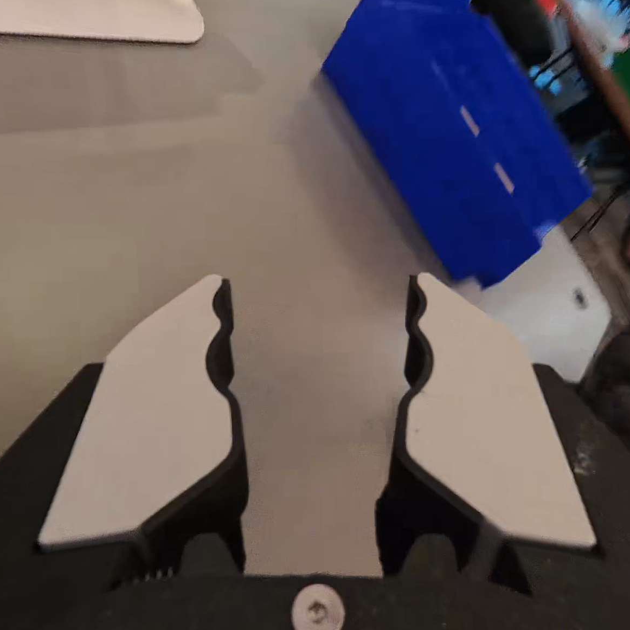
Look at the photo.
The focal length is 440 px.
### Find the depth of point (x=369, y=354).
A) 34 millimeters
B) 351 millimeters
C) 74 millimeters
D) 161 millimeters
B

### Determine the distance from point (x=63, y=411) to point (x=369, y=354).
A) 285 millimeters
B) 169 millimeters
C) 100 millimeters
A

### does the camera sit more than 850 millimeters from point (x=321, y=123)
A) No
B) Yes
A

